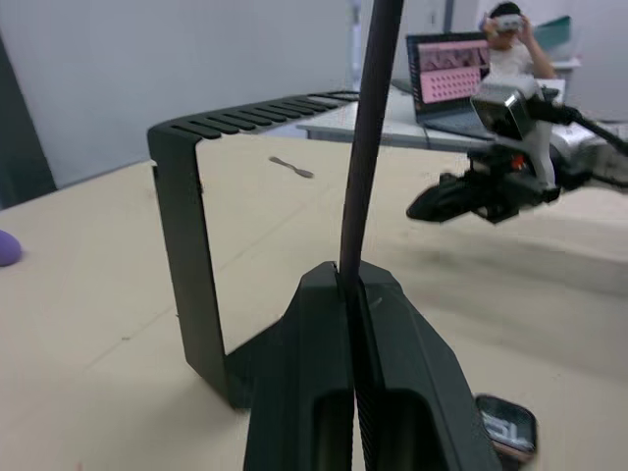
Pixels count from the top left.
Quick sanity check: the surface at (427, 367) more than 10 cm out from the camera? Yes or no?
No.

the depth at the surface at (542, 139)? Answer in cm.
Maybe 30.0 cm.

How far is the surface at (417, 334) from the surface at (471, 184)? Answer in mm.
~293 mm

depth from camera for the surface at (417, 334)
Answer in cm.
Close to 6.7 cm.

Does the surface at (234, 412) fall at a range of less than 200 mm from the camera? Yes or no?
No.

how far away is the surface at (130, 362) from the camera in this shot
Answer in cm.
It's roughly 28.8 cm from the lens.

